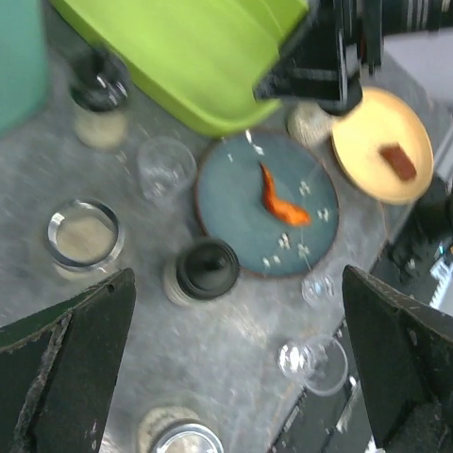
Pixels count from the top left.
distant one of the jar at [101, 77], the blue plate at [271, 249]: the blue plate
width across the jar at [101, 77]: 2 inches
